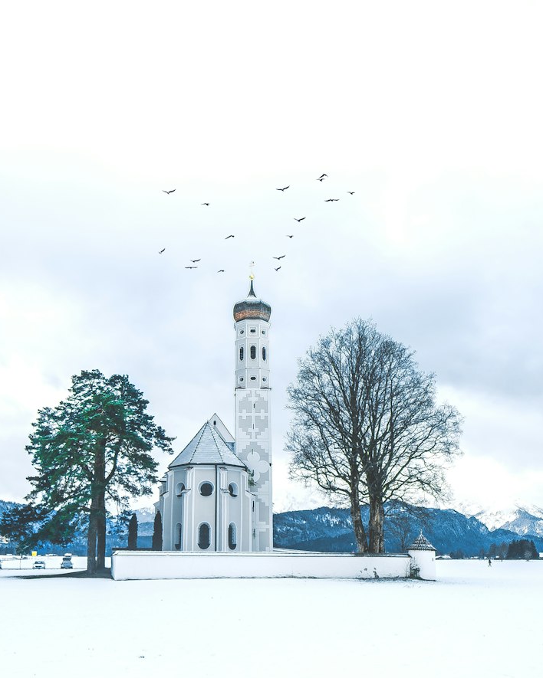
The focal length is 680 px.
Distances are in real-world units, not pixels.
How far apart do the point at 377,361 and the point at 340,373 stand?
2.36 meters

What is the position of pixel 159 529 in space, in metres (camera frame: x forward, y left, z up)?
(55.34, 9.22, -15.82)

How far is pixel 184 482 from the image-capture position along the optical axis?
52.0m

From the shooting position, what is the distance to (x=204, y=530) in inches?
1998

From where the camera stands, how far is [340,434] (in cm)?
4187

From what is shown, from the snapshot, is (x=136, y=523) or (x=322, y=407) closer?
(x=322, y=407)

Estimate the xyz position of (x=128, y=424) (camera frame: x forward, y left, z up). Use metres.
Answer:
(42.91, 9.13, -5.49)

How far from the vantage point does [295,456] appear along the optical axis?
4157 centimetres

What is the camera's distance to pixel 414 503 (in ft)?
136

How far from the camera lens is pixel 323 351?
4346 centimetres

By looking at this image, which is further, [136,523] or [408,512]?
[136,523]

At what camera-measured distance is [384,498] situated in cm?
4108

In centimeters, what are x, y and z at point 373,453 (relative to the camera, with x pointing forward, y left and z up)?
(4099, -608, -691)

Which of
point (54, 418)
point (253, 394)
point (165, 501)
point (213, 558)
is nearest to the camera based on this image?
point (213, 558)

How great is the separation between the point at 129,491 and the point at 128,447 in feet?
9.13

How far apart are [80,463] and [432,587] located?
68.8ft

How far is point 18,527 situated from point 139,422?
35.0 ft

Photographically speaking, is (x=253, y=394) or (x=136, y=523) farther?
(x=253, y=394)

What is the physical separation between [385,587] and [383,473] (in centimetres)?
941

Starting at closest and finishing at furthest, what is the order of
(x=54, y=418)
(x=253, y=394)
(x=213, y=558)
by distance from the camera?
1. (x=213, y=558)
2. (x=54, y=418)
3. (x=253, y=394)

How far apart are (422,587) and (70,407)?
81.9ft

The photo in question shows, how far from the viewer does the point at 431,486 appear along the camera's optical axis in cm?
4038

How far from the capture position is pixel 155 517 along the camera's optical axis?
187 ft
